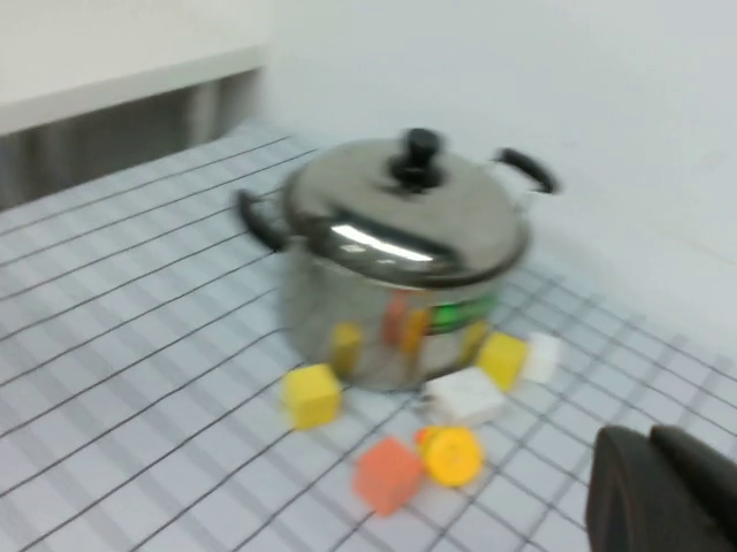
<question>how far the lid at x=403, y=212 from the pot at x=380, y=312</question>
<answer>8.1 centimeters</answer>
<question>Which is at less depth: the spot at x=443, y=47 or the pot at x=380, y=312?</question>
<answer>the pot at x=380, y=312</answer>
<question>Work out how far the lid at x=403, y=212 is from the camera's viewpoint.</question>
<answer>54.8 centimeters</answer>
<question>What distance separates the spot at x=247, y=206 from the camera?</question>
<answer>55.2 centimeters</answer>
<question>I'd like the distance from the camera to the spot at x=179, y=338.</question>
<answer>63.0 centimeters</answer>
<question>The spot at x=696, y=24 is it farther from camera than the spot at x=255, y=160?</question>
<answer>no</answer>
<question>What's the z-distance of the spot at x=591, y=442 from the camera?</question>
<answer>60.6 centimeters</answer>
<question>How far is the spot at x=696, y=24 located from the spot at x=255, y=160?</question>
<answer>52.5 centimeters</answer>
